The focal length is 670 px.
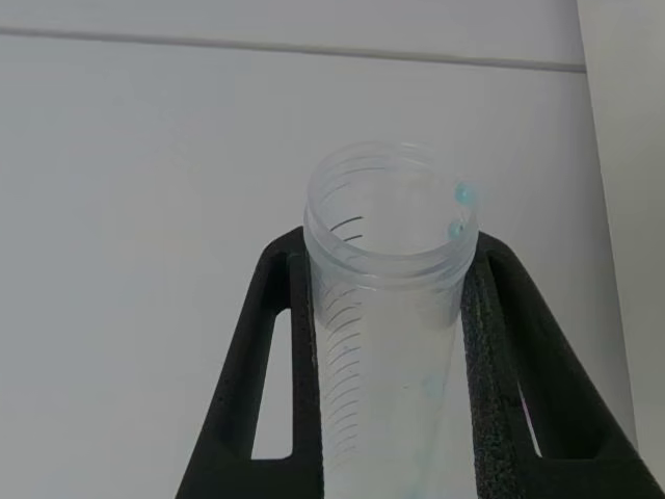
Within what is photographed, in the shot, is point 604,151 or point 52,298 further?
point 604,151

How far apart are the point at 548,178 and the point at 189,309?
0.755 feet

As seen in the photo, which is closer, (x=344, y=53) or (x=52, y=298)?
(x=52, y=298)

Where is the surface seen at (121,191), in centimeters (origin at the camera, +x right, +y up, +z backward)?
(-11.8, 3.2, -37.5)

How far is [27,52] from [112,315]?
0.17 m

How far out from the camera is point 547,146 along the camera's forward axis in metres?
0.42

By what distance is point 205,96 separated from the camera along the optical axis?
398 millimetres

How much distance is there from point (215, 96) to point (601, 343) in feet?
0.88

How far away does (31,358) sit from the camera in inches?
13.52

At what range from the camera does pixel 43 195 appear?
1.213 feet

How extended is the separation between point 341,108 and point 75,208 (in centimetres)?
16.4

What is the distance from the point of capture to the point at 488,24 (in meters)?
0.44

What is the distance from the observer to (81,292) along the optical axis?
356 mm

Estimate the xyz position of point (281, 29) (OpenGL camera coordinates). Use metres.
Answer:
(-0.032, 0.134, -0.416)

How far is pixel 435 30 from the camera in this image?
432mm

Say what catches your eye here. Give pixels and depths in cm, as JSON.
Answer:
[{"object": "tube", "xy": [388, 322], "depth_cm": 12.0}]

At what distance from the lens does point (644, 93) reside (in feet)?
1.24
